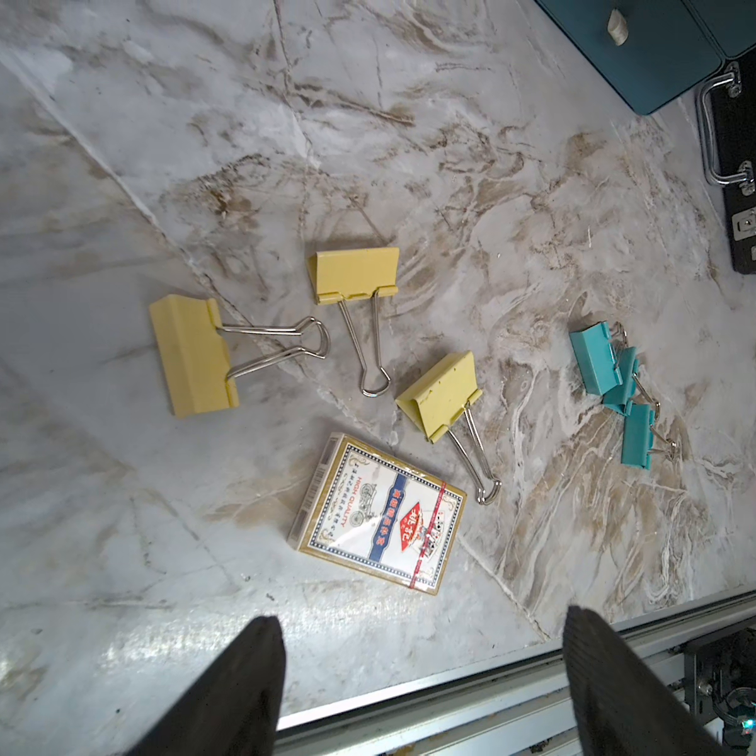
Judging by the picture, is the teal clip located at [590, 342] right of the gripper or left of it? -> right
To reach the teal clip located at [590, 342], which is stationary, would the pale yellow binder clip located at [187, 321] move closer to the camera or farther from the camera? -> farther
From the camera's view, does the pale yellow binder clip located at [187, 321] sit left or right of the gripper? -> left
